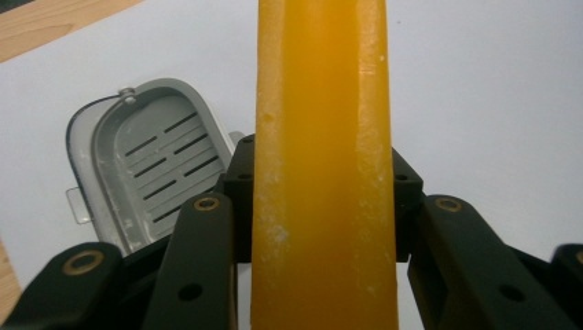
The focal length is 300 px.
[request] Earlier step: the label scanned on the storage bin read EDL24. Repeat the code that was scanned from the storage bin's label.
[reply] The storage bin's label read EDL24.
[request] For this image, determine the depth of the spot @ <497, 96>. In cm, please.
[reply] 26.0 centimetres.
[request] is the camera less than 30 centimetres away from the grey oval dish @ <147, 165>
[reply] Yep
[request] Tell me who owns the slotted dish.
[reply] Can't tell from the photo
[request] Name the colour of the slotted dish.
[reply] Light grey
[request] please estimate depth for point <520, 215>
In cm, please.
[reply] 24.0 centimetres.
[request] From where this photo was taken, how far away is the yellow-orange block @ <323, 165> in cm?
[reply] I'd estimate 7.3 centimetres.
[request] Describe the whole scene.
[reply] A long yellow-orange block fills the centre of the view, between the black parts of a gripper. Behind it, to the left, a grey slotted dish with a clear part along its side rests on a white surface, with some wood showing at the left edge.
